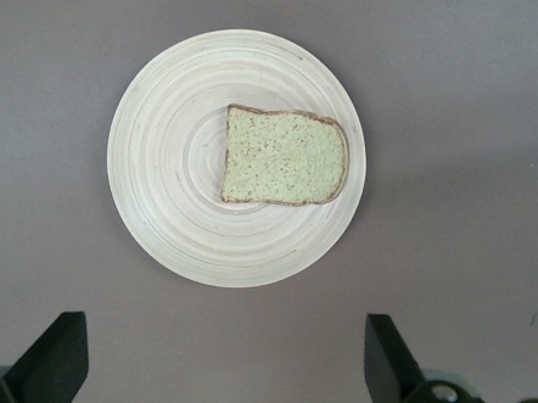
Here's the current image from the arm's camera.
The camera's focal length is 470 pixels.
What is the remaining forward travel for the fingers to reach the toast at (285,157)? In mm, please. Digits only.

392

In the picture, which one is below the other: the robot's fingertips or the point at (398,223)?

the robot's fingertips

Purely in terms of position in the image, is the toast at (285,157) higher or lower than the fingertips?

higher

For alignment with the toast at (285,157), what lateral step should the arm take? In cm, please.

right 4.4

